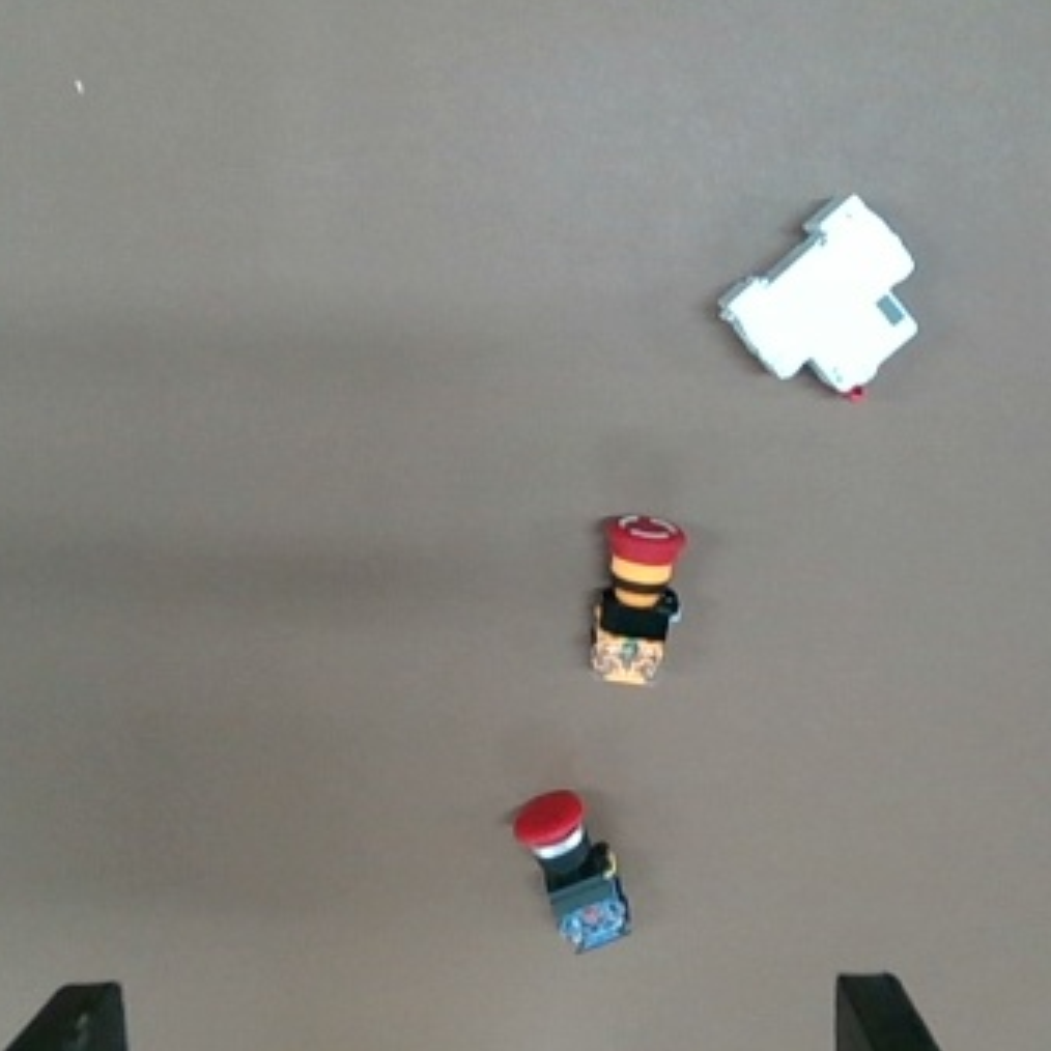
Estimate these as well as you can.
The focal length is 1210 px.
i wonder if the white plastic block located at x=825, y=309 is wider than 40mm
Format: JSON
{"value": true}
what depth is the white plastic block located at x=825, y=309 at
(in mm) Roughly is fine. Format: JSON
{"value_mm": 529}
